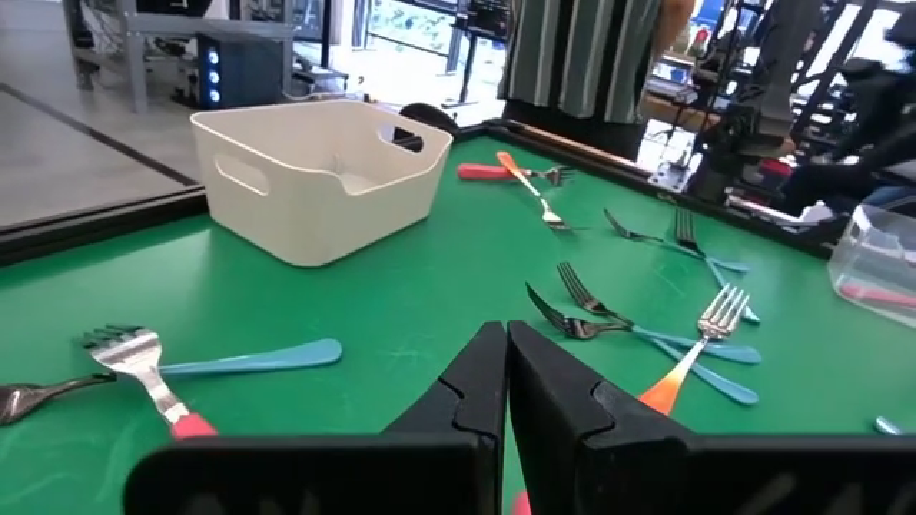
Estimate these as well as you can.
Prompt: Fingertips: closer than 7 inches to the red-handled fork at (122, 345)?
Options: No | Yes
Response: No

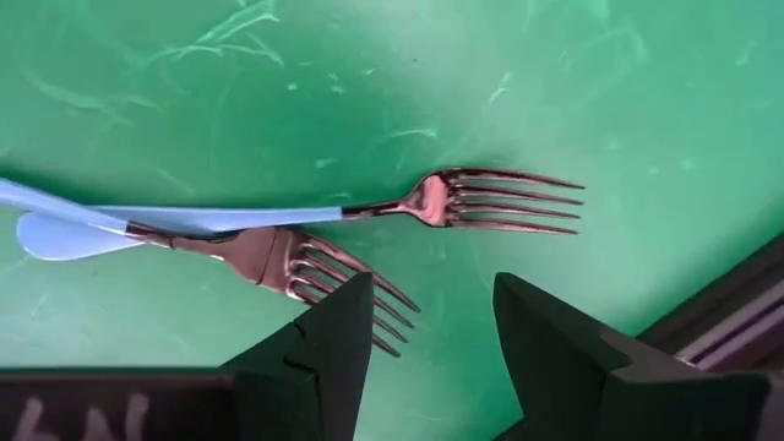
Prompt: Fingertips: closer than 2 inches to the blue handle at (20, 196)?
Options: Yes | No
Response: No

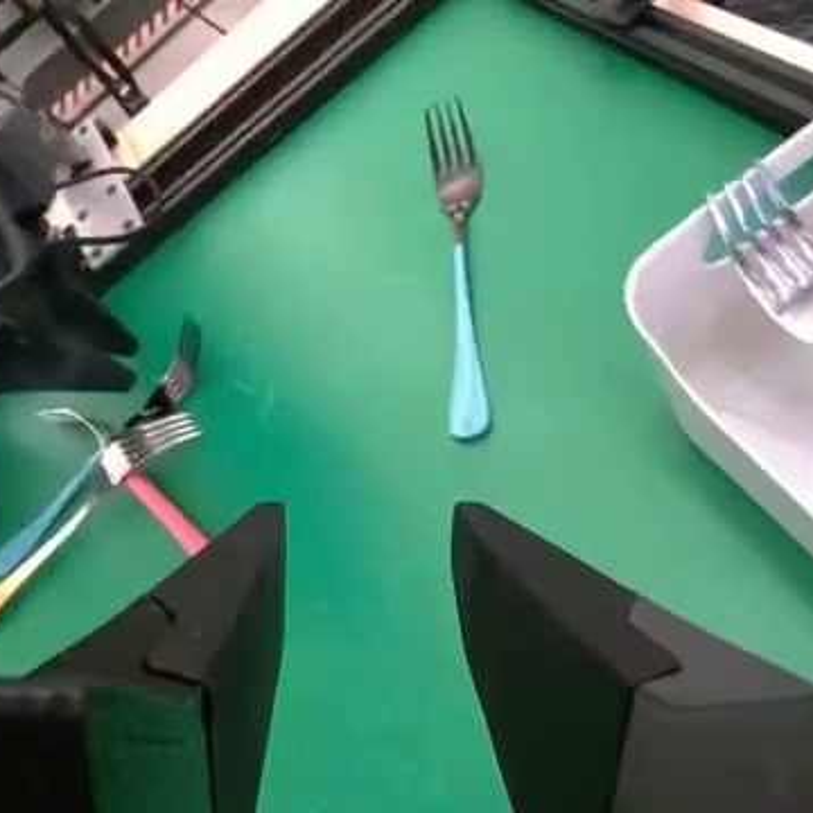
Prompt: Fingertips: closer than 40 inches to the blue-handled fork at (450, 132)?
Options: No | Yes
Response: Yes

